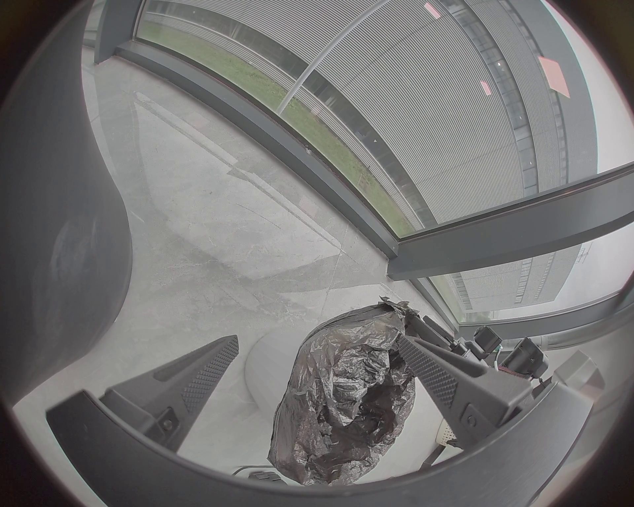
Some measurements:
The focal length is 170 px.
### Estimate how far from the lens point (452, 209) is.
Estimated at 19.8 inches.

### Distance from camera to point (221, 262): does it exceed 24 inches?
No

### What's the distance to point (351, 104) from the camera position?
I'd estimate 13.7 inches.

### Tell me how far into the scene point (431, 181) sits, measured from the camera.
Its depth is about 18.1 inches.

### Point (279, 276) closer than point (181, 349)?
No

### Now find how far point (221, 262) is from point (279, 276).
~5.1 inches

